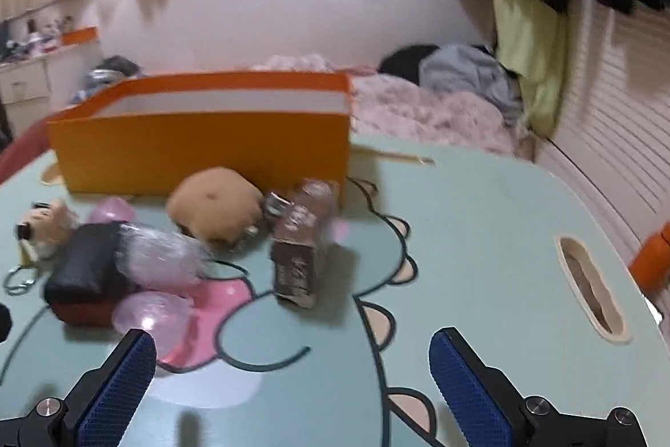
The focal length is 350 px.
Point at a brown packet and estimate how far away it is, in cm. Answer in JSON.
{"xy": [301, 244], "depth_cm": 14.1}
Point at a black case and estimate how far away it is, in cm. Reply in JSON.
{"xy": [87, 270], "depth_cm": 14.4}
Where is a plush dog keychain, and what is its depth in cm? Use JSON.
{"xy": [47, 222], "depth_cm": 17.5}
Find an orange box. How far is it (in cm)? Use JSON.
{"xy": [201, 147], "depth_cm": 21.8}
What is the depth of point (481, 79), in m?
1.005
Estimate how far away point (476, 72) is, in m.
1.010
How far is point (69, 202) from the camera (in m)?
0.249
